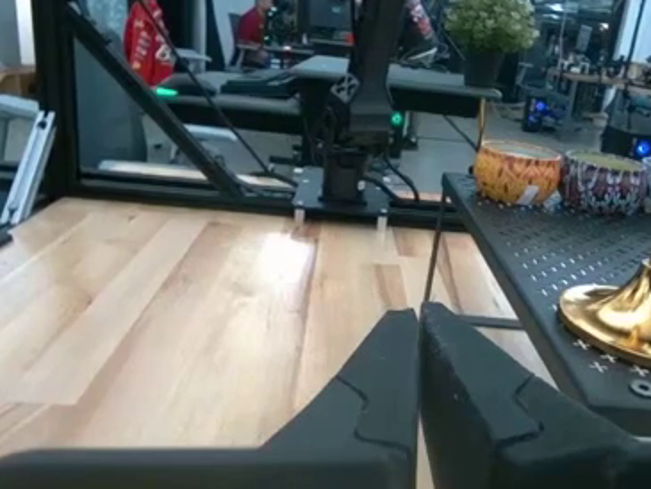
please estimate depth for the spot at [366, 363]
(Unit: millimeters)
78
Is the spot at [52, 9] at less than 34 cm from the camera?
No.
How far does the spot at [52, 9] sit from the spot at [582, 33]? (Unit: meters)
4.023
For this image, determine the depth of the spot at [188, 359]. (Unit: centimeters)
44.0
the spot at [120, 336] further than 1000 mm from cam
No.
